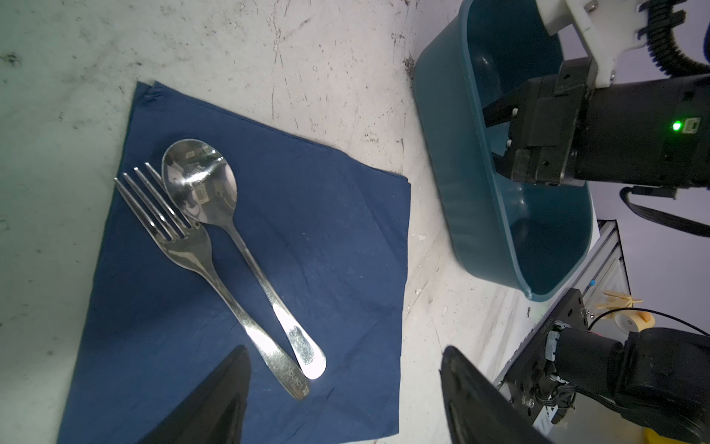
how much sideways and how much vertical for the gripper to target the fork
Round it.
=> Shift 9 centimeters to the left and 1 centimeter up.
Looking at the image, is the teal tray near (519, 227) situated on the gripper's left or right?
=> The answer is right.
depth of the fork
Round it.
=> 14 centimeters or so.
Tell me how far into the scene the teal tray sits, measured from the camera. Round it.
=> Maybe 30 centimeters.
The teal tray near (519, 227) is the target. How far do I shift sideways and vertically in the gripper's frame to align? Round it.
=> The sideways and vertical offset from the gripper's axis to the teal tray near (519, 227) is 21 centimeters to the right and 6 centimeters down.
